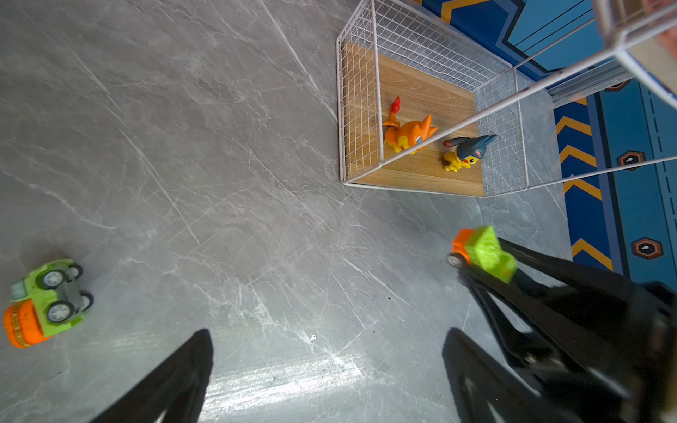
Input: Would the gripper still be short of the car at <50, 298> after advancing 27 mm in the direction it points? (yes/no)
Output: yes
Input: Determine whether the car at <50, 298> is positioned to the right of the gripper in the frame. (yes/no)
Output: no
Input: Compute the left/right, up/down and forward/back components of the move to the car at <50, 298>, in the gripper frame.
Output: left 192 mm, down 39 mm and forward 61 mm
